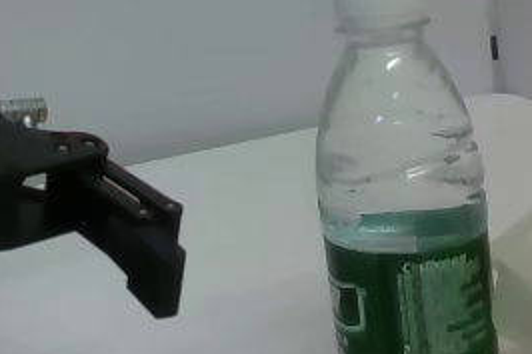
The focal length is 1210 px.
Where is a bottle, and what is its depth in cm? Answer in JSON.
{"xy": [399, 155], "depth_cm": 42.9}
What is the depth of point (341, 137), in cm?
44.0
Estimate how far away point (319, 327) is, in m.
0.575
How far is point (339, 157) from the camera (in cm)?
44.0
